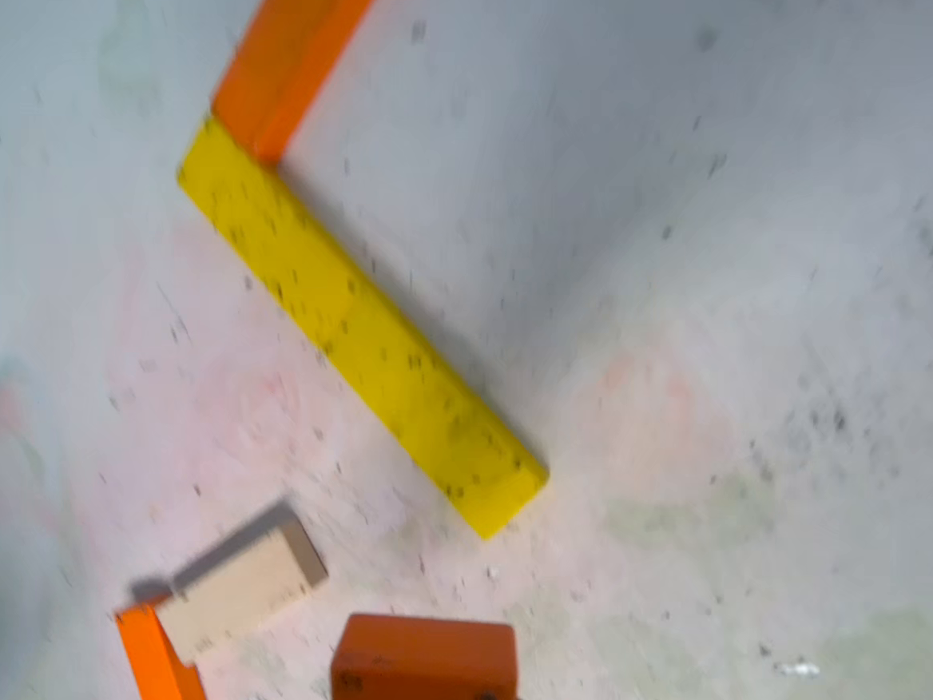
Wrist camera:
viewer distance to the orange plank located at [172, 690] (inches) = 10.6
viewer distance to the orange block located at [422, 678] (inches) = 3.1
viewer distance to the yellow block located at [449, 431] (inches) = 7.3
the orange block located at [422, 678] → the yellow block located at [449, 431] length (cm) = 11.2
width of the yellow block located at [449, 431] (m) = 0.031
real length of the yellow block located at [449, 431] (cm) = 17.7
